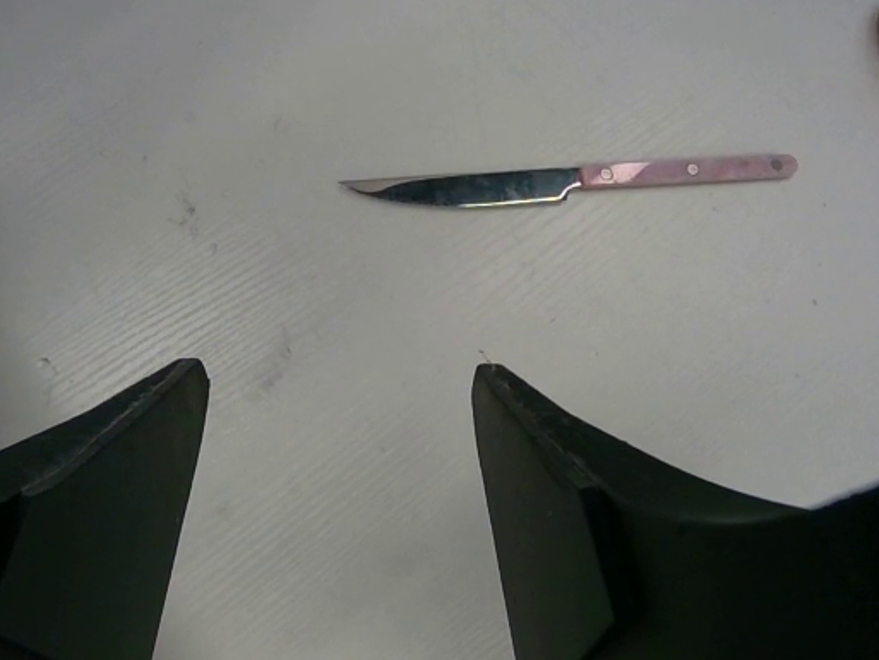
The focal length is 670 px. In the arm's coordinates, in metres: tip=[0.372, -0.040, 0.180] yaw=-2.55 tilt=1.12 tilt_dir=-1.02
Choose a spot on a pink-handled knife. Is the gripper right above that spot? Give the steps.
Pink-handled knife: pixel (576, 177)
Spot straight below the gripper: (323, 420)
Error right in the image ≈ 0.124 m
Error up in the image ≈ 0.122 m
Image right, in the arm's axes = (cos(yaw), sin(yaw)) = (cos(-2.55), sin(-2.55)) = (-0.830, -0.558)
Image up, in the arm's axes = (-sin(yaw), cos(yaw)) = (0.558, -0.830)
Move = error right × image right + error up × image up = 0.124 × (-0.830, -0.558) + 0.122 × (0.558, -0.830) = (-0.035, -0.170) m
Goal = tip + move = (0.372, -0.040) + (-0.035, -0.170) = (0.337, -0.210) m
Length of the move = √((-0.035)² + (-0.170)²) = 0.174 m
Lined up (within 0.02 m)? 0.174 ≥ 0.02, so no
